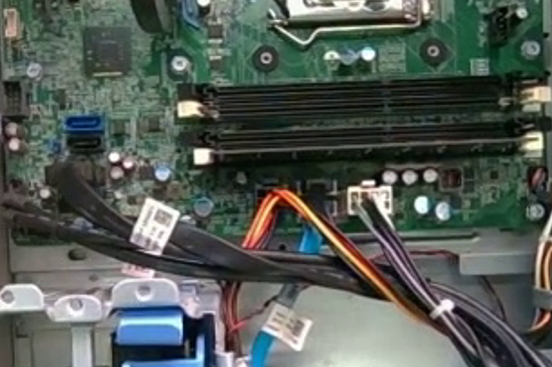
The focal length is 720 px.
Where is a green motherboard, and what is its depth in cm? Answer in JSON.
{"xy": [221, 100], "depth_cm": 31.6}
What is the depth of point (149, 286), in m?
0.188
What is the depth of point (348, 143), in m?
0.314
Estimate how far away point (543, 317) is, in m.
0.302
